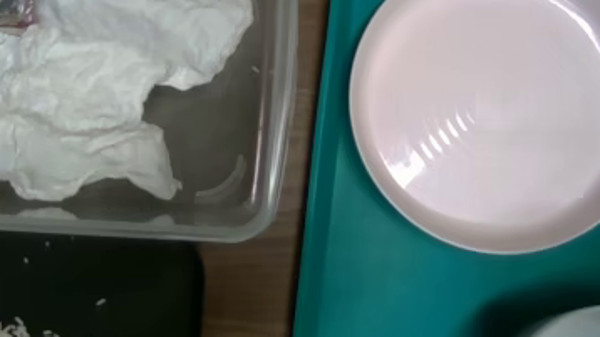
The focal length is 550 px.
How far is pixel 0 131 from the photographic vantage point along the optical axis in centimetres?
31.8

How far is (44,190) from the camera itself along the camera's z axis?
12.18 inches

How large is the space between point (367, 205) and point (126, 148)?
0.154m

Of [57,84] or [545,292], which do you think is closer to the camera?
[57,84]

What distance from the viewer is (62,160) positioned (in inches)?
12.32

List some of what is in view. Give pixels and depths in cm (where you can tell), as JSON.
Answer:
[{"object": "clear tub", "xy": [279, 77]}, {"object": "black tray", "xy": [144, 312], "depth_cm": 33.9}]

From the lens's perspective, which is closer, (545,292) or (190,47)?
(190,47)

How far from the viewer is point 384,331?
349 mm

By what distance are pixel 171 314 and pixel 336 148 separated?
0.149 m

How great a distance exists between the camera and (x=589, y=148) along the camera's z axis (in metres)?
0.358

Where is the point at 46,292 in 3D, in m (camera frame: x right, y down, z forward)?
(-0.162, 0.079, 0.335)

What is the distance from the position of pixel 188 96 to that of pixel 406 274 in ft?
0.589

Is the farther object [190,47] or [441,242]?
[441,242]

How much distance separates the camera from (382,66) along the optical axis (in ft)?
1.144

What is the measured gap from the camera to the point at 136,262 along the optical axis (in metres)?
0.340

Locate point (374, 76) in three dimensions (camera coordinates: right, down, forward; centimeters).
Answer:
(4.6, -5.8, 34.7)

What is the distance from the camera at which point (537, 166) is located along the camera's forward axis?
0.357m

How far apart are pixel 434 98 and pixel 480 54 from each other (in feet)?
0.134
